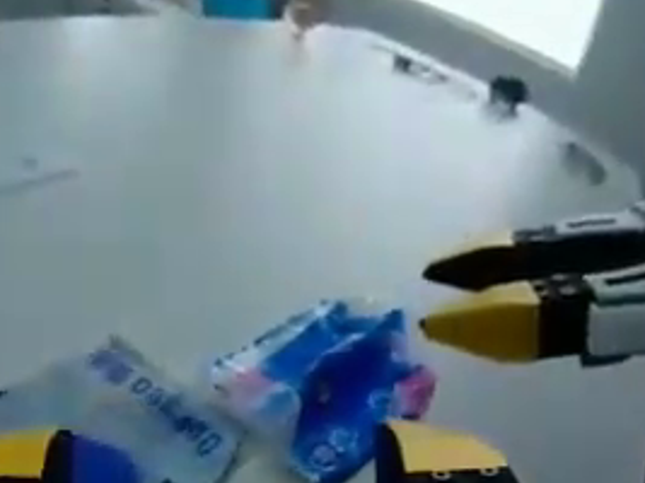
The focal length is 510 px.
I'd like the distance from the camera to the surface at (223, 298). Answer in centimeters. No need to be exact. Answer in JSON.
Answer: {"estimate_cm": 37}
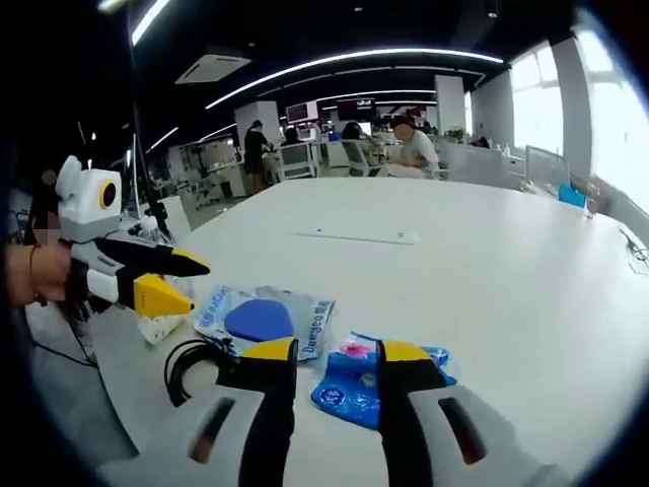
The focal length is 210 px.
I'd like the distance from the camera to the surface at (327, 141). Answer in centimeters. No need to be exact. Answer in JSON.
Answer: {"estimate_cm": 512}
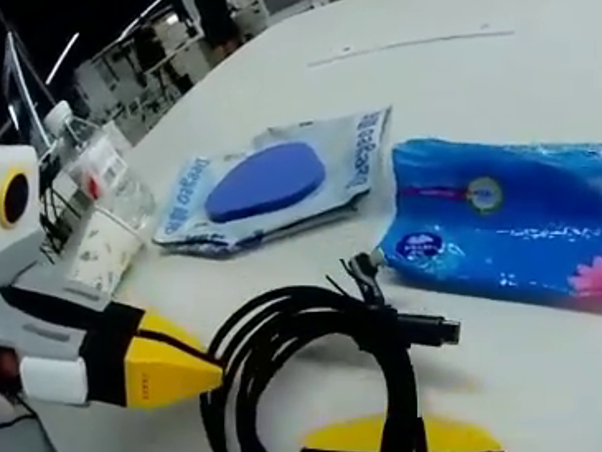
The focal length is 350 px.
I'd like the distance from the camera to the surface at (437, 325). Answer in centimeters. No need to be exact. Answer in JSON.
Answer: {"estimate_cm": 11}
